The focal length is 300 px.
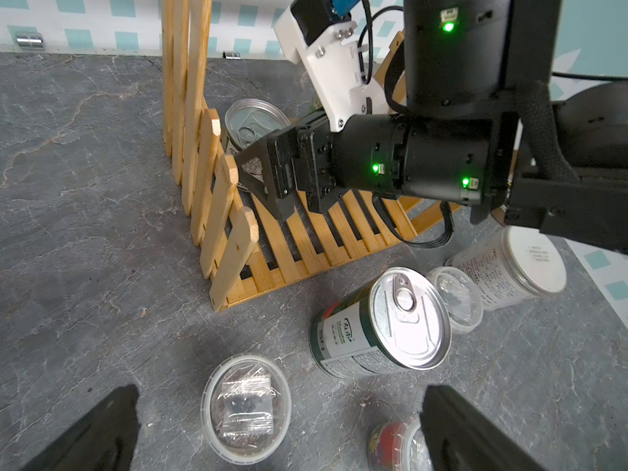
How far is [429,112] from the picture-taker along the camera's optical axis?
182mm

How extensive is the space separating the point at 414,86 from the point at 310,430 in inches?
11.21

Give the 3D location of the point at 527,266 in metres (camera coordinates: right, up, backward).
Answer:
(0.234, -0.032, -0.368)

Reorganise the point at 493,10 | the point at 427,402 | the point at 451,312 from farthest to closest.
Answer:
the point at 451,312, the point at 493,10, the point at 427,402

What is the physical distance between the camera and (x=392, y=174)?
0.722 feet

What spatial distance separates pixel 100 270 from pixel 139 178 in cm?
10.6

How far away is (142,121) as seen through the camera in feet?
1.15

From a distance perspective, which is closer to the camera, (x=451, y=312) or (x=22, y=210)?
(x=22, y=210)

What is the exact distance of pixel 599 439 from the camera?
439mm

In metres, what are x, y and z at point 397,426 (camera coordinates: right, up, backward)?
(0.073, -0.161, -0.281)

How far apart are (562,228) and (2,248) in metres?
0.41

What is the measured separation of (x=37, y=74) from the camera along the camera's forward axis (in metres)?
0.32

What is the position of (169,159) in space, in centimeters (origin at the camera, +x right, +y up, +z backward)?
(-17.6, 8.6, -34.4)

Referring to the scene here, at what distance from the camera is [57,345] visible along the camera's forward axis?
22.9cm

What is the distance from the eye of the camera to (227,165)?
172 mm

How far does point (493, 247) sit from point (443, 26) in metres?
0.30

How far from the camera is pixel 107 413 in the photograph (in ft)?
0.24

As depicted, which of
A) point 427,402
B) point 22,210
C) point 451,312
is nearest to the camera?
point 427,402

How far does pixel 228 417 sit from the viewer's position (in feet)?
0.70

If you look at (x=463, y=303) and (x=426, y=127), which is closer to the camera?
(x=426, y=127)

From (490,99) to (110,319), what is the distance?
32.0 cm

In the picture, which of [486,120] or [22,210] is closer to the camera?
[486,120]

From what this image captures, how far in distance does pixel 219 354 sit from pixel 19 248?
0.674 ft
